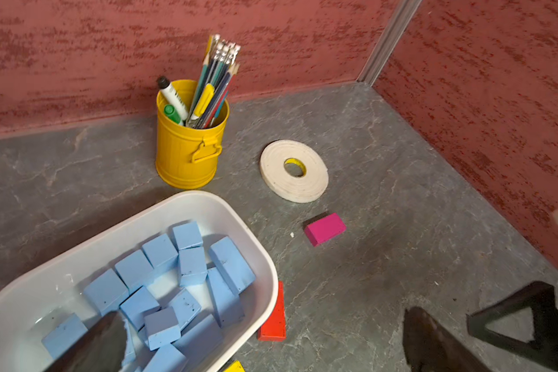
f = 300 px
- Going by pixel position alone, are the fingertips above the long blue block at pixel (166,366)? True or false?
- True.
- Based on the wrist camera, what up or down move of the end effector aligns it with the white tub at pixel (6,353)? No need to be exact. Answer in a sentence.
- The TCP, moving up or down in the tool frame to center on the white tub, needs to go 18 cm down.
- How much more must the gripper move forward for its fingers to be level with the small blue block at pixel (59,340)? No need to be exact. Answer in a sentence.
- The forward distance from the fingertips along the tool axis to the small blue block at pixel (59,340) is 10 cm.
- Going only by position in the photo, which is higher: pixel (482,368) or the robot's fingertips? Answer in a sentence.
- The robot's fingertips are higher in the photo.
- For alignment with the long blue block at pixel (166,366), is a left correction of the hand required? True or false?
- true
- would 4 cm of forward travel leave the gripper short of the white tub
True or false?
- true
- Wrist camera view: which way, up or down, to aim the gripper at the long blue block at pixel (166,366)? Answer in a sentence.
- In the wrist camera frame, the gripper points at the long blue block at pixel (166,366) by going down.
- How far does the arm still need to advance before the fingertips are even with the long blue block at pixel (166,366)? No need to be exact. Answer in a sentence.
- Projected onto the approach axis, the distance from the fingertips to the long blue block at pixel (166,366) comes to 10 cm.
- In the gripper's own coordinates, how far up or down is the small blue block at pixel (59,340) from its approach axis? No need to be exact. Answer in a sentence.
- The up/down move of the end effector in its own frame that lines it up with the small blue block at pixel (59,340) is 17 cm down.
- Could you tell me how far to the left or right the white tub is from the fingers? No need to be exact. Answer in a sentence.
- Centering the tool tip on the white tub calls for a sideways translation of 23 cm left.
